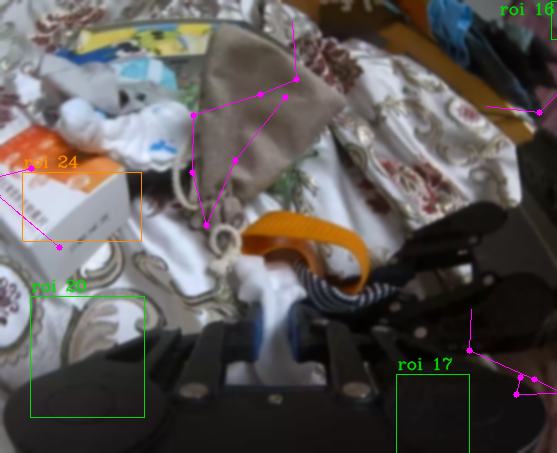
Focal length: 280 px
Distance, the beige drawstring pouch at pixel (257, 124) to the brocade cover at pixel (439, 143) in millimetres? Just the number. 338
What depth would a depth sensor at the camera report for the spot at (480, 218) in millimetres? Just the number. 171
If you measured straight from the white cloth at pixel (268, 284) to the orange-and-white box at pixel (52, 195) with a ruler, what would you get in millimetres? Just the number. 135
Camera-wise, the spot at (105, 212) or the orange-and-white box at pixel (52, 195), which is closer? orange-and-white box at pixel (52, 195)
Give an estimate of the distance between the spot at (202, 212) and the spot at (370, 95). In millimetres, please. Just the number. 345
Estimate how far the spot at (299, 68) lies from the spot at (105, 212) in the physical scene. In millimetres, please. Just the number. 157
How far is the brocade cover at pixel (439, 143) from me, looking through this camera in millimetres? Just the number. 377
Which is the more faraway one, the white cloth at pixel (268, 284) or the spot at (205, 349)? white cloth at pixel (268, 284)
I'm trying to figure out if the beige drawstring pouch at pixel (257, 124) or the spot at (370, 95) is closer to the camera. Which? beige drawstring pouch at pixel (257, 124)
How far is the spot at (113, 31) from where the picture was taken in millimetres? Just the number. 366
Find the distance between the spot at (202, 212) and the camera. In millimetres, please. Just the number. 193
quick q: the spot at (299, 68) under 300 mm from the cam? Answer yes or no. Yes.
